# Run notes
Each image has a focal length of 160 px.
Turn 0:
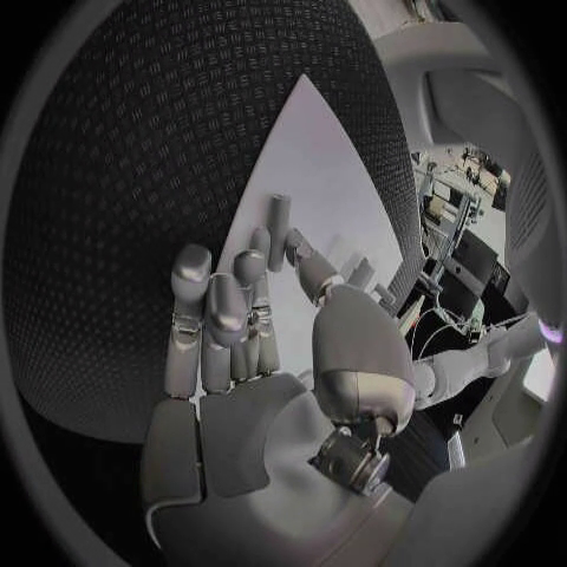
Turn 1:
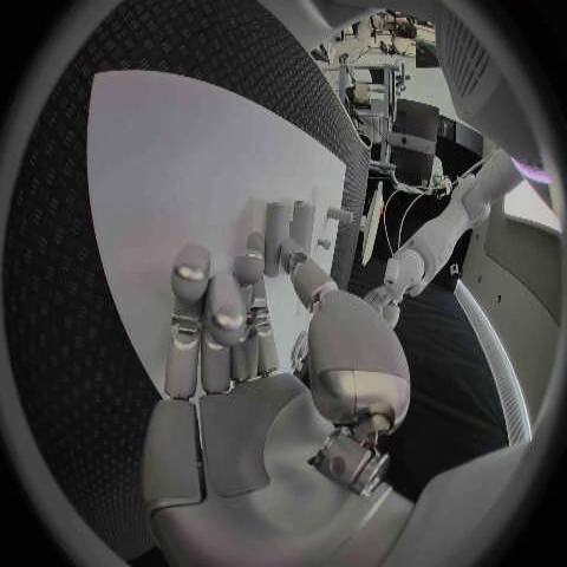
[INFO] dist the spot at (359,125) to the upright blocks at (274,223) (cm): 134.5
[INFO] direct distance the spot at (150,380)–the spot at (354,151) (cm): 52.2
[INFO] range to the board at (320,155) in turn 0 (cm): 11.3
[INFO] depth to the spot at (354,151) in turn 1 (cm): 34.1
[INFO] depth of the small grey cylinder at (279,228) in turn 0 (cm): 11.8
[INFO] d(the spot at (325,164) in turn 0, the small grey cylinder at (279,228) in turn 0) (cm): 6.3
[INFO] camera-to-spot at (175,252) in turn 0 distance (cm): 10.3
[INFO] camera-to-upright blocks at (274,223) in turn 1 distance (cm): 13.6
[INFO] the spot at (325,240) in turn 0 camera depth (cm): 16.0
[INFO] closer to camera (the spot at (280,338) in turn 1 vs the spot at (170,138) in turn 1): spot at (170,138) in turn 1
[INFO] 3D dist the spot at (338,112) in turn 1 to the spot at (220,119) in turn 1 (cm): 26.0
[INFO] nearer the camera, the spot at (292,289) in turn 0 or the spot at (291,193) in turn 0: spot at (291,193) in turn 0
